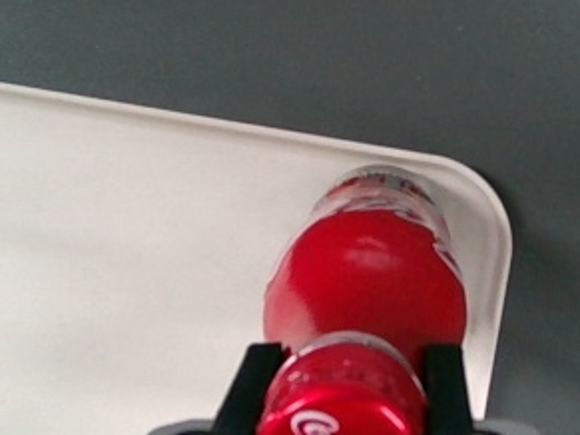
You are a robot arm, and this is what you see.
<question>Ranking the surface at (x=397, y=196) and the coke bottle seen at (x=361, y=302) by distance from the camera, which comes out farther? Answer in a sentence.</question>
<answer>As for the surface at (x=397, y=196) and the coke bottle seen at (x=361, y=302), the farther away is the surface at (x=397, y=196).</answer>
<question>Could you estimate how far the surface at (x=363, y=356) is from the camera? Answer in a sentence.</question>
<answer>Relative to the camera, the surface at (x=363, y=356) sits at a depth of 12.9 centimeters.</answer>
<question>Determine whether the surface at (x=301, y=368) or the surface at (x=58, y=196) is closer to the camera. Answer in a sentence.</question>
<answer>The nearer to the camera, of the surface at (x=301, y=368) and the surface at (x=58, y=196), is the surface at (x=301, y=368).</answer>
<question>80 centimeters: is the surface at (x=114, y=240) farther than that from the camera? Write 1 for yes and 0 for no.</question>
<answer>0</answer>
<question>Depth estimate for the surface at (x=541, y=136), please. Answer in a sentence.</question>
<answer>In this image, the depth of the surface at (x=541, y=136) is roughly 29.3 centimeters.</answer>
<question>How far does the camera sit from the surface at (x=515, y=350)? Answer in a sentence.</question>
<answer>From the lens, the surface at (x=515, y=350) is about 30.3 centimeters away.</answer>
<question>How far apart, point to point, are the coke bottle seen at (x=361, y=302) and the surface at (x=301, y=368)? Answer in a sentence.</question>
<answer>A straight line from the coke bottle seen at (x=361, y=302) to the surface at (x=301, y=368) would be 3.7 centimeters long.</answer>
